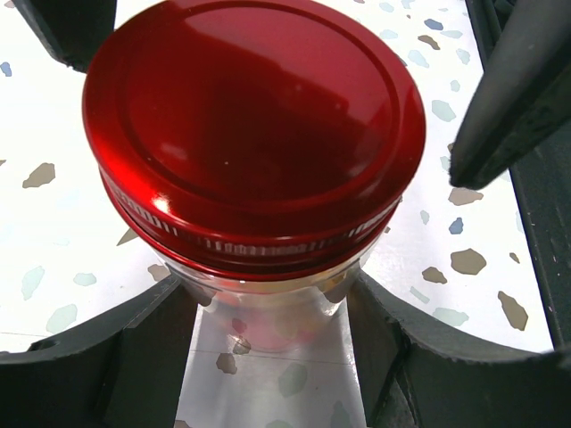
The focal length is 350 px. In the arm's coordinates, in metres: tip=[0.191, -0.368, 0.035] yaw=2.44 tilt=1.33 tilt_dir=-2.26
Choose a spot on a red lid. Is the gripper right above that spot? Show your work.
Red lid: at (254, 127)
Going straight down, the gripper lands at: (272, 274)
Gap right in the picture ≈ 0.002 m
Gap up in the picture ≈ -0.006 m, ignoring height (the point only appears above the landing spot because of the viewpoint)
Picture right, in the arm's axes = (cos(yaw), sin(yaw)) = (cos(2.44), sin(2.44)) = (-0.764, 0.645)
Picture up, in the arm's axes = (-sin(yaw), cos(yaw)) = (-0.645, -0.764)
Move = gap right × picture right + gap up × picture up = 0.002 × (-0.764, 0.645) + (-0.006) × (-0.645, -0.764) = (0.002, 0.006) m
Target = tip + move = (0.191, -0.368) + (0.002, 0.006) = (0.193, -0.362) m
Length of the move = √(0.002² + 0.006²) = 0.006 m
Lined up (within 0.02 m)? 0.006 < 0.02, so yes
